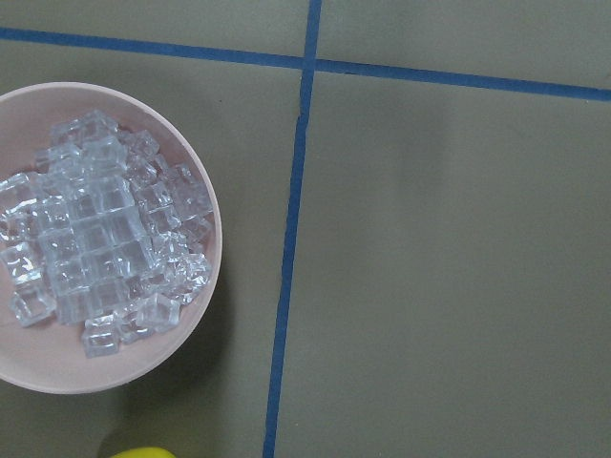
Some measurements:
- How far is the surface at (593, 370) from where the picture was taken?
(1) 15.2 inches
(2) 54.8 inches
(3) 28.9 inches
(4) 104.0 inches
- 1
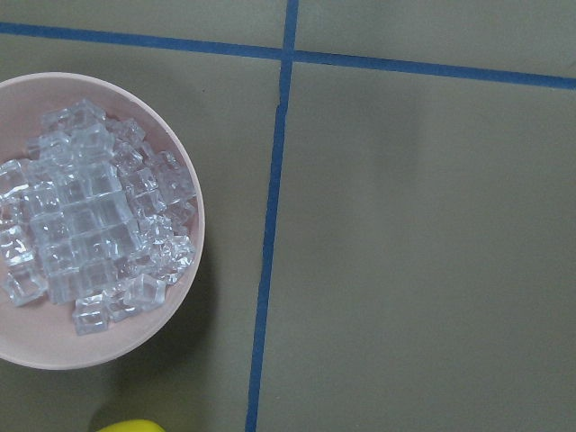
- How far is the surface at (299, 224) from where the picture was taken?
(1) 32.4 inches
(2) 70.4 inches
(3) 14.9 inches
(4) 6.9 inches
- 3
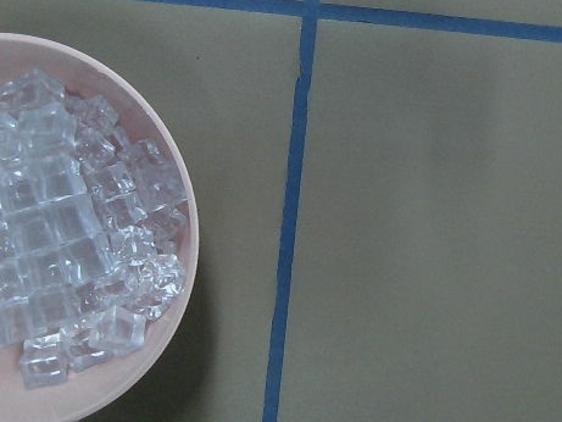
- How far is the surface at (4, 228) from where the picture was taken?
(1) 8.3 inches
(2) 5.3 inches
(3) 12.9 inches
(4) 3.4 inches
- 3
